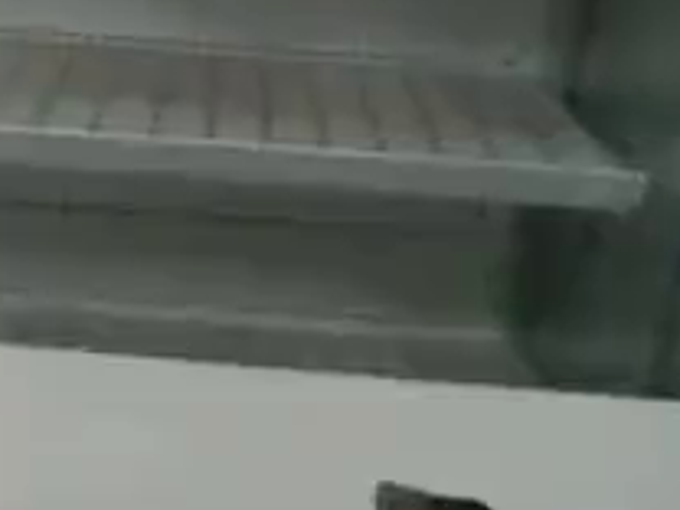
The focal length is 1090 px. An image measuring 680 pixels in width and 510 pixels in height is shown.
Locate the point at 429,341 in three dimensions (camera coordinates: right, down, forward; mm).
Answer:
(114, 118, 1507)

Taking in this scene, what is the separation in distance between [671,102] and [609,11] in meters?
0.233

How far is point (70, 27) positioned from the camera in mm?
1361

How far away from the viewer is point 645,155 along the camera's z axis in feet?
3.809

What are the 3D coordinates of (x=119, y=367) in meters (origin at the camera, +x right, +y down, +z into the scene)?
(-0.106, 0.054, 0.508)

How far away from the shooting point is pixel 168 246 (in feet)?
4.735

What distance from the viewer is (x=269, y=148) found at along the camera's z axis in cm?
105.8

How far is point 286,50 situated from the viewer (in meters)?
1.391

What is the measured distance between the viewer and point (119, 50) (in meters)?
1.344

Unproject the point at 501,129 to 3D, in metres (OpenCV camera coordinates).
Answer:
(0.164, -0.132, 1.197)

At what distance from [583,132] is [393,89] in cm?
21.8

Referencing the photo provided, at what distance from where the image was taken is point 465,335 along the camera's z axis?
1.511 metres

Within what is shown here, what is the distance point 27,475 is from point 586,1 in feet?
3.640

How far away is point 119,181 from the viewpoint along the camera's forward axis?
1398mm

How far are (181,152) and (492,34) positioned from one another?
1.694ft

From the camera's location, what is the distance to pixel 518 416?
51.6cm

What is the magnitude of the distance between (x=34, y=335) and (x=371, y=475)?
1.055 meters

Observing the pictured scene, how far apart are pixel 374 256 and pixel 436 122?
31.0 centimetres
